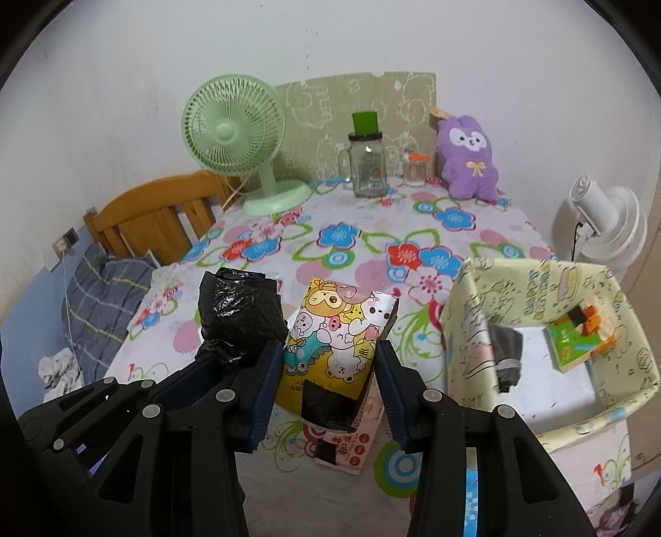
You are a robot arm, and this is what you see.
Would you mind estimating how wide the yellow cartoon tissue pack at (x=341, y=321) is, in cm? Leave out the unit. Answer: 4.3
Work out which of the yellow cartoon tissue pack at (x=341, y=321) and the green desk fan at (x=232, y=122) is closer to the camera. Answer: yellow cartoon tissue pack
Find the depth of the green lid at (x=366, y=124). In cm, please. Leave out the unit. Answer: 42.8
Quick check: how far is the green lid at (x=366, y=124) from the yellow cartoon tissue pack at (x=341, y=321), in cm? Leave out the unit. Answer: 45.7
